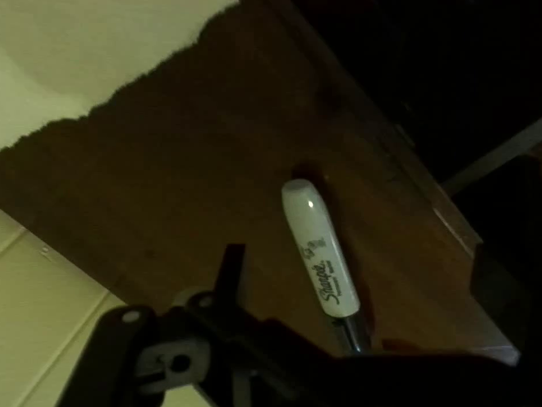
Operator: Compare the spot at (49, 359) with the spot at (82, 107): which one is closer to the camera?
Robot: The spot at (82, 107)
Operator: How far does the black marker at (320, 249) lie from the point of view of this shot?
Robot: 19.4 cm
Operator: closest to cam between the spot at (272, 271) and the spot at (325, 54)?
Robot: The spot at (325, 54)
Operator: Find the depth of the spot at (148, 123).
Robot: 20.1 cm
